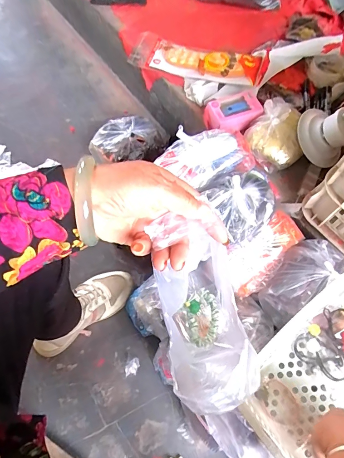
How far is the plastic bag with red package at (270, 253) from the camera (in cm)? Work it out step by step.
Edge pixels: (232, 283), (301, 232)
Physical span ≈ 15.1 cm
Span in the image = √((301 - 232)² + (283 - 232)²) = 86 px
Focal length ≈ 320 px
Depth = focal length × physical span / span in the image = 320 × 15.1 / 86 = 56.2 cm
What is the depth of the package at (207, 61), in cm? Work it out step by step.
Edge pixels: (133, 50), (266, 71)
Physical span ≈ 32.2 cm
Span in the image = √((266 - 133)² + (71 - 50)²) = 135 px
Depth = focal length × physical span / span in the image = 320 × 32.2 / 135 = 76.3 cm
